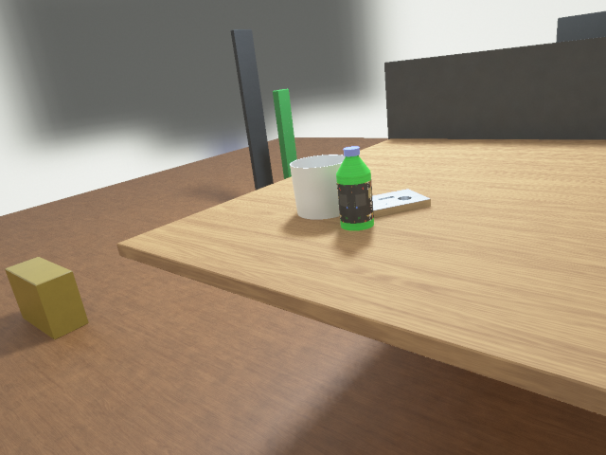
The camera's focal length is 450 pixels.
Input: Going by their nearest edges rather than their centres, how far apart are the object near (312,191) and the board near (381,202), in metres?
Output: Approximately 0.008 metres.
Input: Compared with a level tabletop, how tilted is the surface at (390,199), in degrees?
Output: Approximately 1°.
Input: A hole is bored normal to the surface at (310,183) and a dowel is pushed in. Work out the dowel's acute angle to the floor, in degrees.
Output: Approximately 2°.
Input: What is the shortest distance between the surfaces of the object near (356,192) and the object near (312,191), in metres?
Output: Approximately 0.036 metres.
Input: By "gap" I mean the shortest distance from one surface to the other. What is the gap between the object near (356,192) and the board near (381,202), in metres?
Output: Approximately 0.011 metres.
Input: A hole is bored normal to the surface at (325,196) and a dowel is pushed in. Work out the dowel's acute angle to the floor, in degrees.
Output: Approximately 2°.
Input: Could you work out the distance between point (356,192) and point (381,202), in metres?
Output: Approximately 0.138 metres.
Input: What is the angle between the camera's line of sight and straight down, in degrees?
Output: Approximately 71°.
